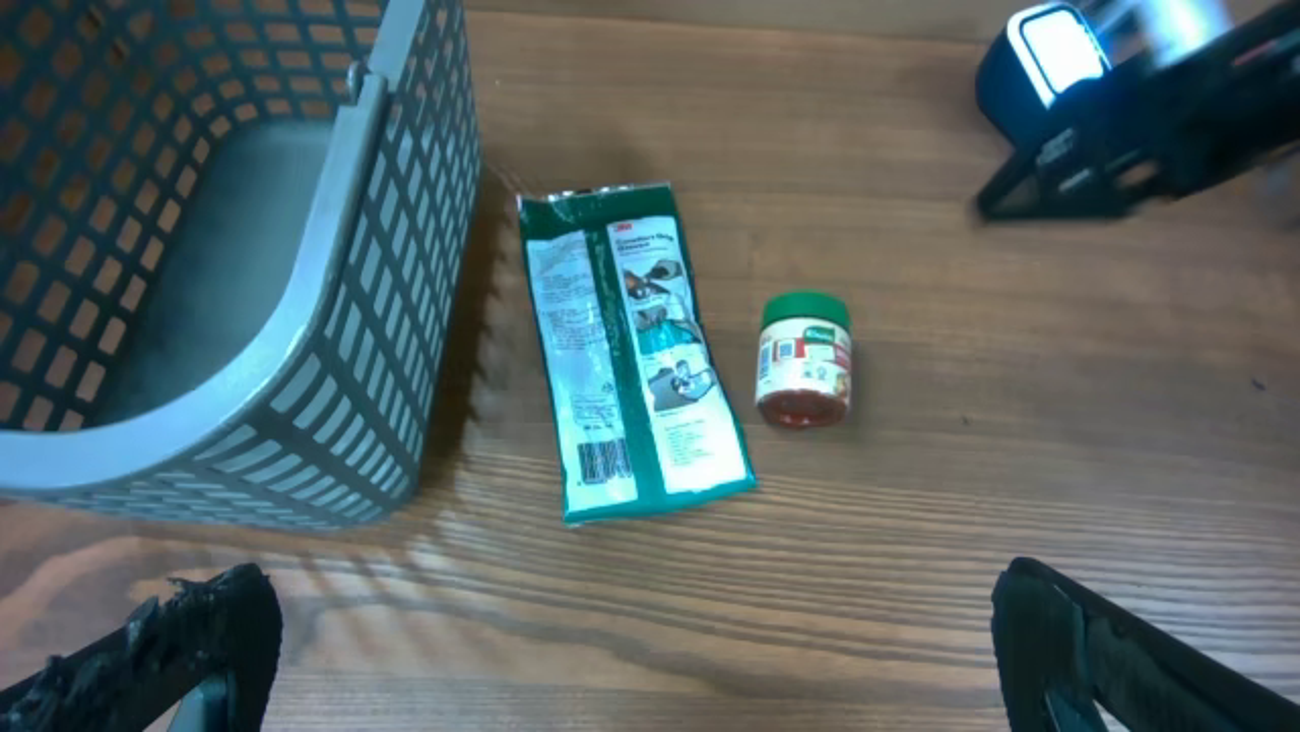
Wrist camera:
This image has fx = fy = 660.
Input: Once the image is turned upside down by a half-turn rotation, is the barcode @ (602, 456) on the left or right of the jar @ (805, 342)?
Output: right
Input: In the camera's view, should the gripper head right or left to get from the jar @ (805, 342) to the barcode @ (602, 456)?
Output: left
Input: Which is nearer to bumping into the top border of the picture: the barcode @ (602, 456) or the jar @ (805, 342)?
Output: the jar
